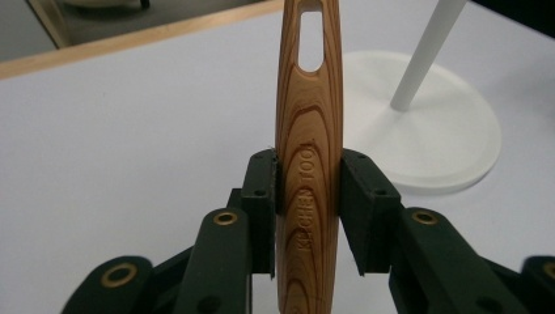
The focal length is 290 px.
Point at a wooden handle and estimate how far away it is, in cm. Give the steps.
Pixel: (309, 123)
Opposite edges: (278, 156), (339, 156)
Size in pixels = 339 − 278 = 61 px
True size ≈ 2.1 cm
Depth = focal length × true size ÷ size in pixels = 290 × 2.1 ÷ 61 = 10.0 cm
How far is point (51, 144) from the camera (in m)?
0.265
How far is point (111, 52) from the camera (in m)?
0.356
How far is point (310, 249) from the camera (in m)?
0.097
